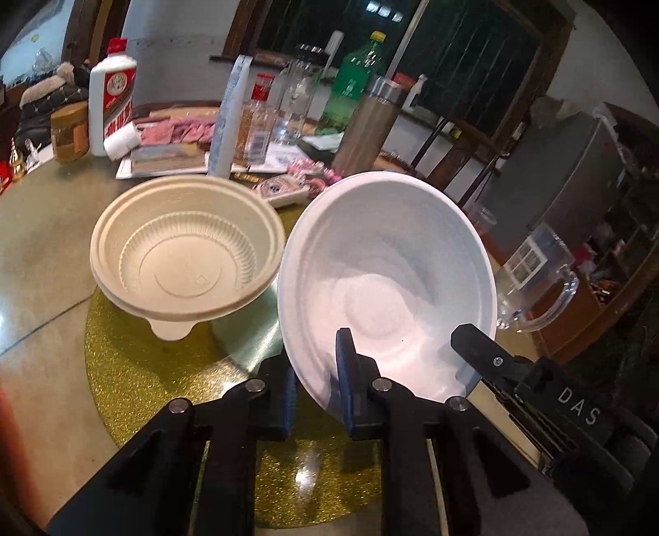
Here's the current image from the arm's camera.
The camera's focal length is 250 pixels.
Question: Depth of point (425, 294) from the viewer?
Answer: around 0.16 meters

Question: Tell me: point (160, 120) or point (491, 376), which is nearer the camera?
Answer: point (491, 376)

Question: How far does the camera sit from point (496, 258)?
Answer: around 0.51 meters

